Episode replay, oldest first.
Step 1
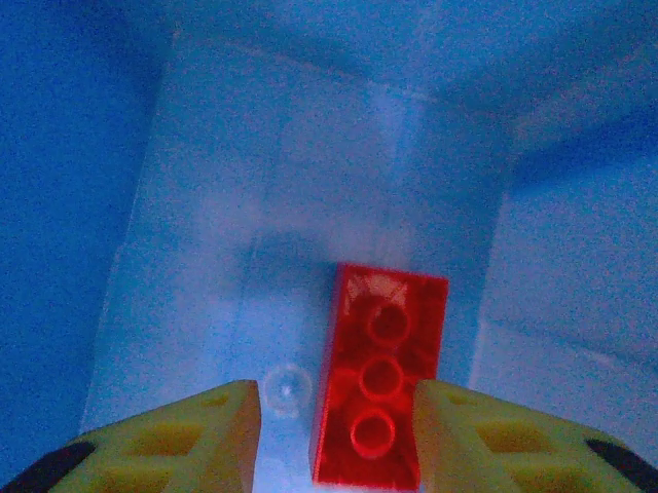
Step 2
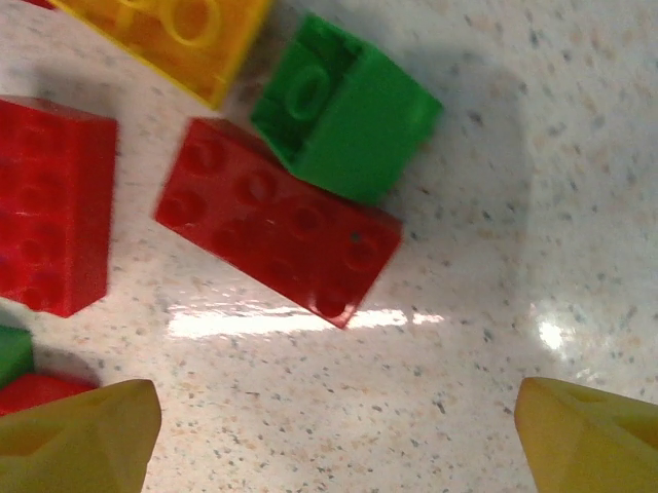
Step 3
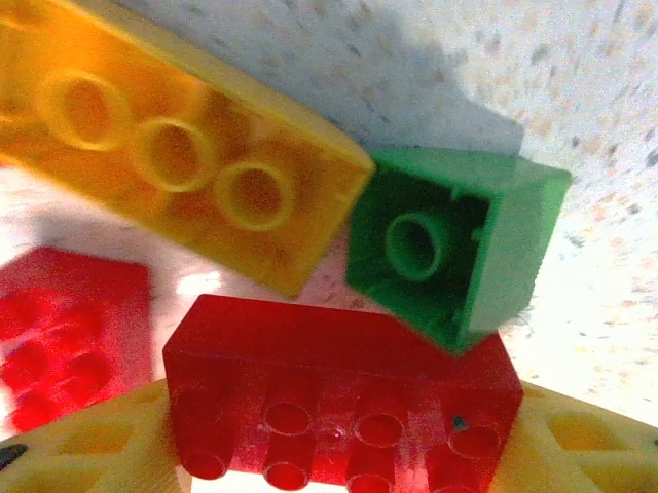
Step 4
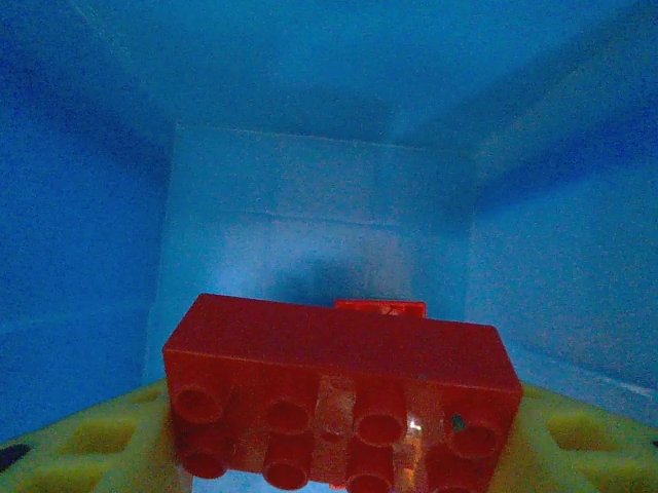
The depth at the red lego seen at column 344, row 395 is 72 mm.
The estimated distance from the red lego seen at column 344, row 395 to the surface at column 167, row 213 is 118 mm.
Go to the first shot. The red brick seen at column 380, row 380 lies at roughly 118 mm from the camera.
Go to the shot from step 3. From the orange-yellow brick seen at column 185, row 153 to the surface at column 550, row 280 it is 89 mm.
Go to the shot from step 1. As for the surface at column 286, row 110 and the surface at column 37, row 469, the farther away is the surface at column 286, row 110.
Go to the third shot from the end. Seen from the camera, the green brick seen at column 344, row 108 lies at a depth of 88 mm.
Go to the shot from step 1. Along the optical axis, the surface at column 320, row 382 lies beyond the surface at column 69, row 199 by 33 mm.
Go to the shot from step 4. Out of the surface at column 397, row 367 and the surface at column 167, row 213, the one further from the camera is the surface at column 167, row 213.
